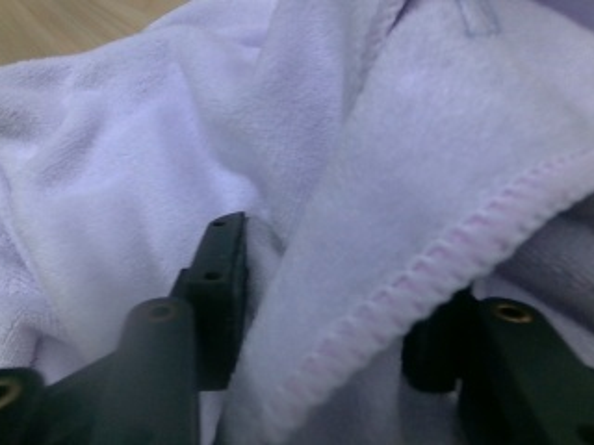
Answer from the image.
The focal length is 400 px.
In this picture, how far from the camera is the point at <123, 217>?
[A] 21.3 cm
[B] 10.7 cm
[B]
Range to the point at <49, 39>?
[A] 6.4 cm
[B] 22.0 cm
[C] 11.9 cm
[B]
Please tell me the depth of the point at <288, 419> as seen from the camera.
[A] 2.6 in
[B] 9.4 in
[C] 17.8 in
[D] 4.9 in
[A]
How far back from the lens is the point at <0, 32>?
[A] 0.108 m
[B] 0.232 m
[B]
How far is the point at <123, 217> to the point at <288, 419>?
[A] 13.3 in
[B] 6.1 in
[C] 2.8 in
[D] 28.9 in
[C]
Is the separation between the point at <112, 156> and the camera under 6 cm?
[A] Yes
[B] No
[B]
